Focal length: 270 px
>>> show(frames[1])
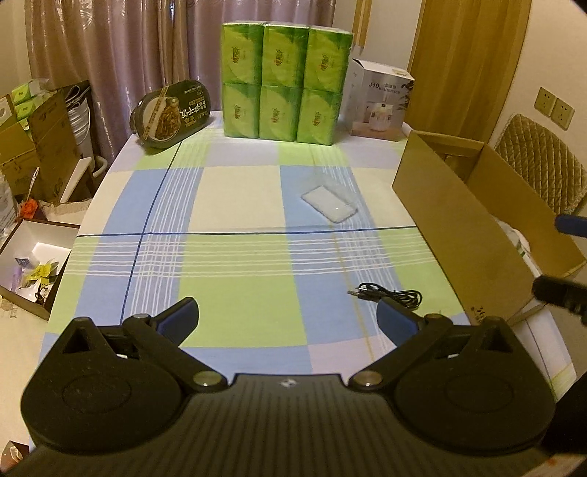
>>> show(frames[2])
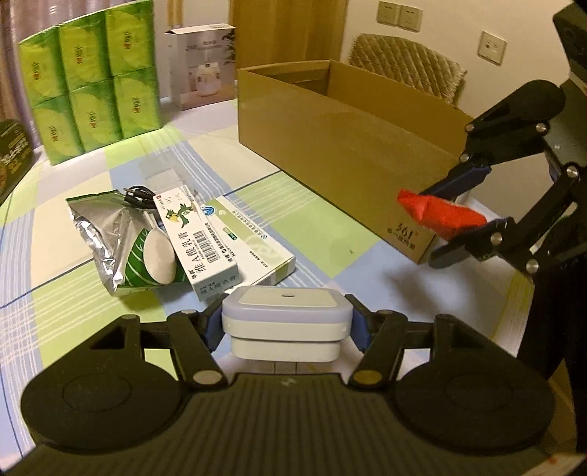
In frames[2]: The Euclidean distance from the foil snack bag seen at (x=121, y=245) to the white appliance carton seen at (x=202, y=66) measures 460mm.
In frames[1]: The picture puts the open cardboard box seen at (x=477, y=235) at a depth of 298mm.
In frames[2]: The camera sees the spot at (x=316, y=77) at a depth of 452mm.
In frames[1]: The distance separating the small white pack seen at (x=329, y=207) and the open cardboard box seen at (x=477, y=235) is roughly 240mm.
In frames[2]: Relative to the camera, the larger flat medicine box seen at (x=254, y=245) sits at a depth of 255mm.
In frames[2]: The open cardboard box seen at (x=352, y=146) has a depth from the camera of 273mm.
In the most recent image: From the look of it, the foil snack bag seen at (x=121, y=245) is 216mm from the camera.
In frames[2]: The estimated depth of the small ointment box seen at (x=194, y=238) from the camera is 222mm.
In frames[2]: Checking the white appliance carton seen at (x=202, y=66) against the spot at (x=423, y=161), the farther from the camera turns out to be the white appliance carton seen at (x=202, y=66).
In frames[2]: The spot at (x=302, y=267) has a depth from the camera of 276mm.
